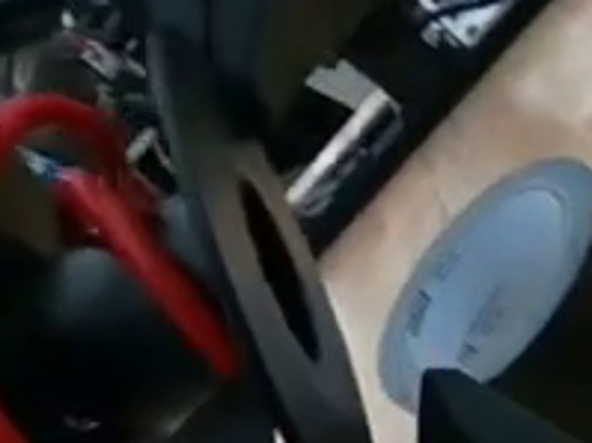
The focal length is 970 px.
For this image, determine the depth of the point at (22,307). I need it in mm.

122 millimeters

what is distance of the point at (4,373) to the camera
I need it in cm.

11.5 centimeters

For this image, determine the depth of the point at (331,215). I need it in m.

0.708 meters

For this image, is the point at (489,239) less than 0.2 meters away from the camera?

no

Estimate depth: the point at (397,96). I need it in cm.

68.3 centimeters

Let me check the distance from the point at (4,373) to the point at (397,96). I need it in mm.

588 millimeters

